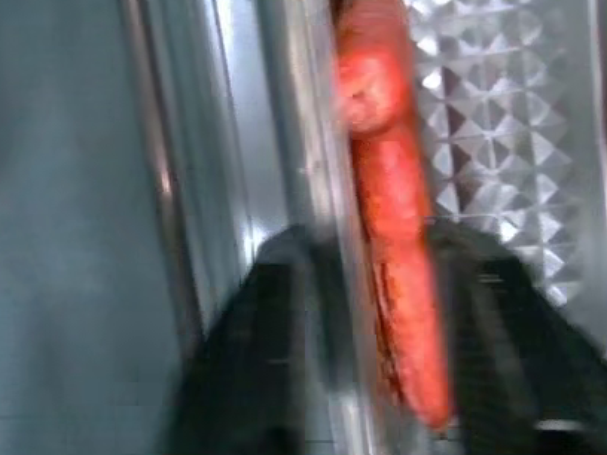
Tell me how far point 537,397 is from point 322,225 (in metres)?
0.04

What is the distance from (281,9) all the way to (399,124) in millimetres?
26

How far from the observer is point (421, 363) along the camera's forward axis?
0.10 meters

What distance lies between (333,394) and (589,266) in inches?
6.39

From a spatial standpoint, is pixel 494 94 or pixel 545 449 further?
pixel 494 94

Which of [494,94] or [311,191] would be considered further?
[494,94]

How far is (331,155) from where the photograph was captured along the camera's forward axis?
0.294 feet

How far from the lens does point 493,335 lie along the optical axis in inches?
2.79

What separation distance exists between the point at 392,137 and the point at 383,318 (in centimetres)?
3.1

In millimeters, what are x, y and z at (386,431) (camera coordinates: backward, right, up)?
(-102, 14, -35)

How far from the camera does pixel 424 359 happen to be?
102 millimetres

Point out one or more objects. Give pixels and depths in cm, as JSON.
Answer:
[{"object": "red-orange sausage", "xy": [393, 237], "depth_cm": 9.7}, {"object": "sausage tray", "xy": [314, 134], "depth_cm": 8.9}]

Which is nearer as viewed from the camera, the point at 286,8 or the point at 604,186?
the point at 286,8

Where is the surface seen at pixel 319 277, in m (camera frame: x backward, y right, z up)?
(-0.092, 0.002, -0.008)

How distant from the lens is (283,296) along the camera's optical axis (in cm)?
7.8

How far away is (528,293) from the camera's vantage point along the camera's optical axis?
0.08 metres

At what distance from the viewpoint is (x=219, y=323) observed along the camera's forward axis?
0.250ft

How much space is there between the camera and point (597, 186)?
8.56 inches
